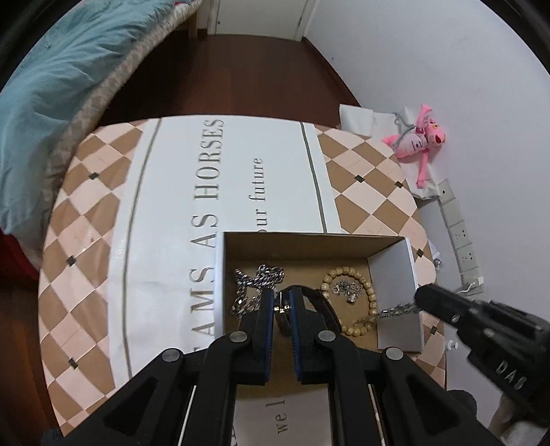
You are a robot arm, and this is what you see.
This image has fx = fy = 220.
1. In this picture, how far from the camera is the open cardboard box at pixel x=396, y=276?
19.9 cm
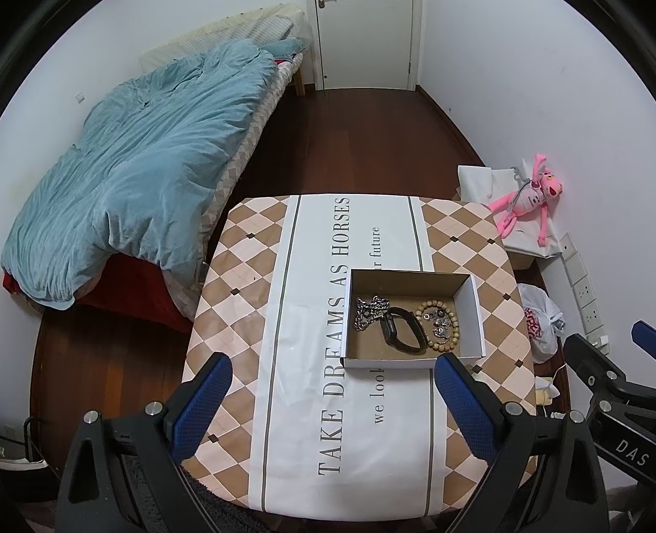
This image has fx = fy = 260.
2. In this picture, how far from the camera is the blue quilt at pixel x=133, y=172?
38.7 cm
